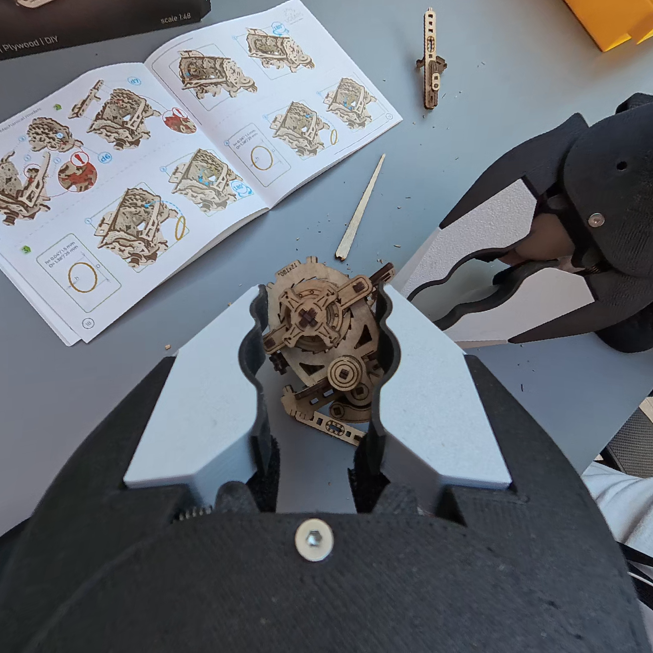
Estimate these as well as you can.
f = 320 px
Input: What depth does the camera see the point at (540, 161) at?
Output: 144 mm
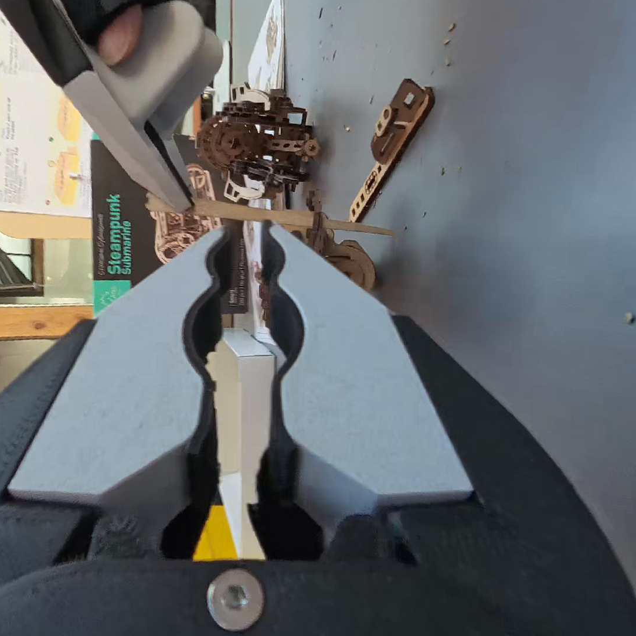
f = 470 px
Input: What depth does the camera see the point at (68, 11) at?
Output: 155 mm
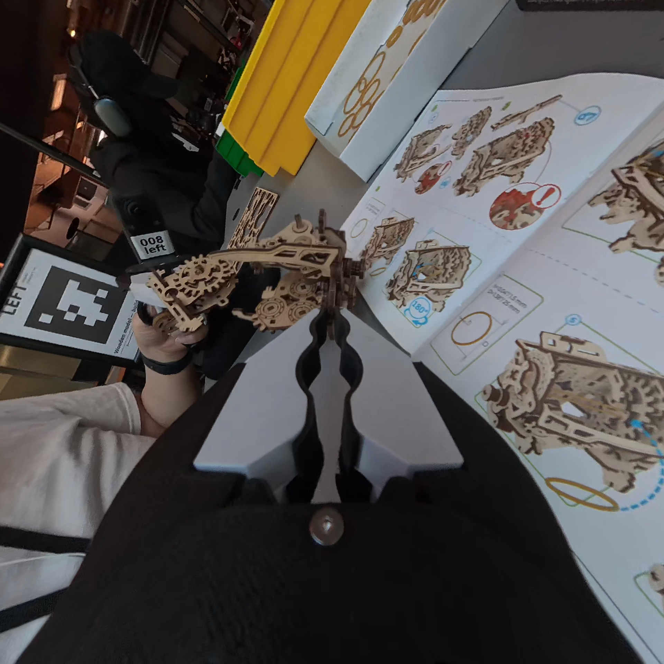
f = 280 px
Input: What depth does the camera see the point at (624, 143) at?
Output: 107 mm
